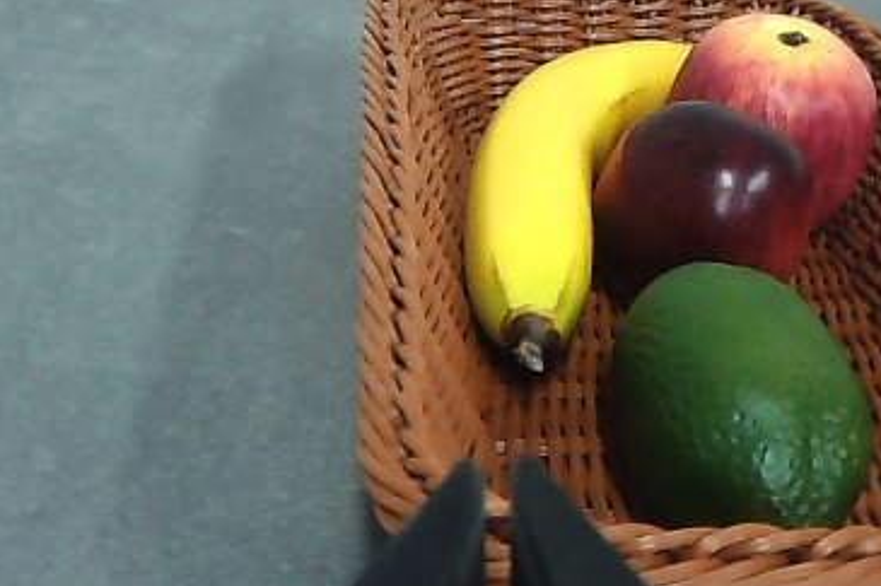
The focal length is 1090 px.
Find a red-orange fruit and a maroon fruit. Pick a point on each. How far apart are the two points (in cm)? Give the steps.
Red-orange fruit: pixel (788, 83), depth ≈ 33.3 cm
Maroon fruit: pixel (703, 191), depth ≈ 29.8 cm
Difference in the image plane ≈ 4.7 cm
Depth difference = 33.3 − 29.8 = 3.5 cm
Distance = √(difference in the image plane² + depth difference²) = √(4.7² + 3.5²) = 5.9 cm
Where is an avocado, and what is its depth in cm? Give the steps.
Pixel: (744, 399)
Opposite edges: (604, 391), (865, 396)
Size in pixels = √((865 − 604)² + (396 − 391)²) = 261 px
Physical size ≈ 6.0 cm
Distance = focal length × physical size ÷ size in pixels = 1090 × 6.0 ÷ 261 = 25.1 cm
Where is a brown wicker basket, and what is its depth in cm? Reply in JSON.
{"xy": [435, 447], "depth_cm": 20.9}
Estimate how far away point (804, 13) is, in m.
0.424
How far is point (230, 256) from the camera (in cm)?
34.6
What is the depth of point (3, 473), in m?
0.262
